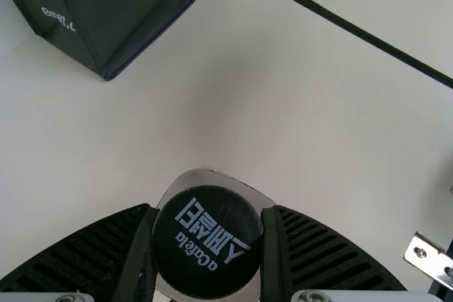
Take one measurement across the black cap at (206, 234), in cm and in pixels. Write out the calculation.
Actual size ≈ 3.8 cm
Edge pixels: (201, 297), (211, 186)
Size in pixels = √((211 − 201)² + (297 − 186)²) = 111 px
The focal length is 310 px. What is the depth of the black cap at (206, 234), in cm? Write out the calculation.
Distance from the camera = focal length × actual size / size in pixels = 310 × 3.8 / 111 = 10.6 cm
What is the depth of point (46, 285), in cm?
7.9
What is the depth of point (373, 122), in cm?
40.4
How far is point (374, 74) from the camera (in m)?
0.43
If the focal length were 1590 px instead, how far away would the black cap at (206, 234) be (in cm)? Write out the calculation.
Distance from the camera = focal length × actual size / size in pixels = 1590 × 3.8 / 111 = 54.4 cm
